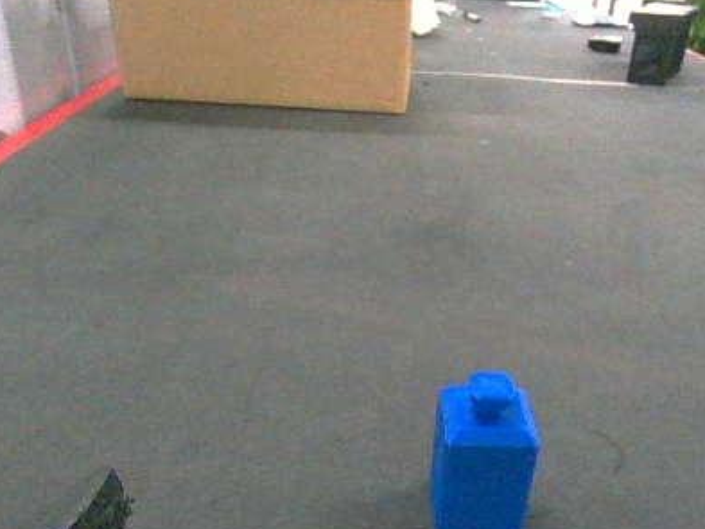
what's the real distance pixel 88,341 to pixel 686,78 1455 mm.
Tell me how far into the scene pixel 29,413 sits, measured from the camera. 460 mm.
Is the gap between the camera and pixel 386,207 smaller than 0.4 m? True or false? False.
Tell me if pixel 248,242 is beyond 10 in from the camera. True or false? True.
